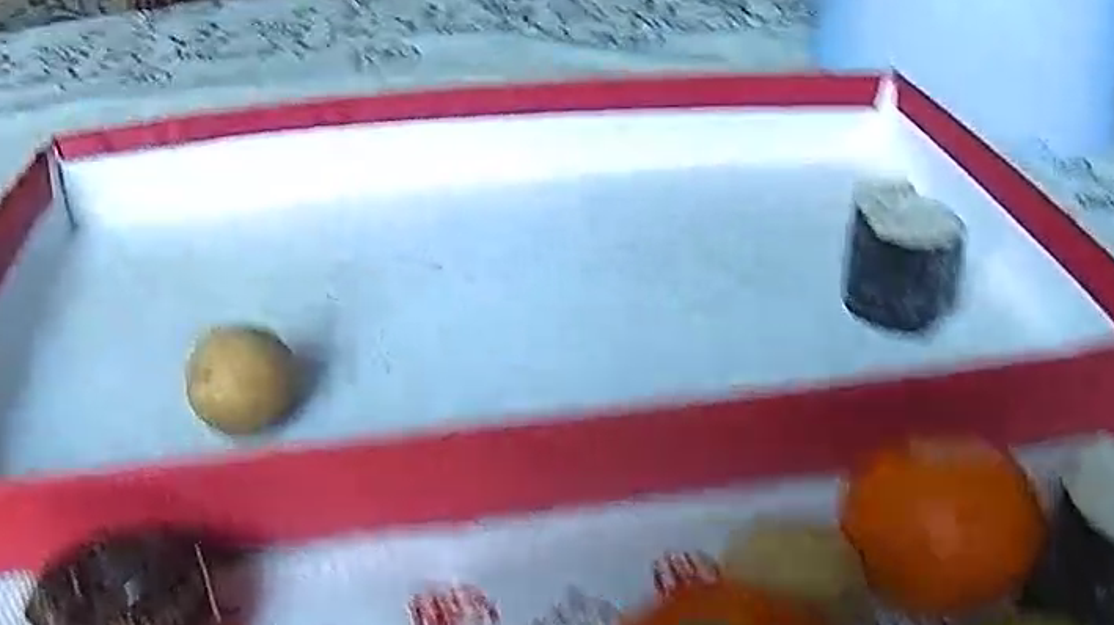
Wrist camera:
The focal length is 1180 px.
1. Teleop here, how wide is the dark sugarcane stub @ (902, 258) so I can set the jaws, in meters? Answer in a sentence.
The dark sugarcane stub @ (902, 258) is roughly 0.035 m across.
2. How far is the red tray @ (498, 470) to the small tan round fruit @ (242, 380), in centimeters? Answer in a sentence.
In the real scene, the red tray @ (498, 470) and the small tan round fruit @ (242, 380) are separated by 7.3 cm, point to point.
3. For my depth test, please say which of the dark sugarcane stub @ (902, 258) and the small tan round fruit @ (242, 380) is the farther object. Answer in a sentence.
When the dark sugarcane stub @ (902, 258) and the small tan round fruit @ (242, 380) are compared by camera distance, the farther is the dark sugarcane stub.
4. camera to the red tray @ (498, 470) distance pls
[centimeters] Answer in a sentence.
The red tray @ (498, 470) appears at a camera distance of 25.7 cm.
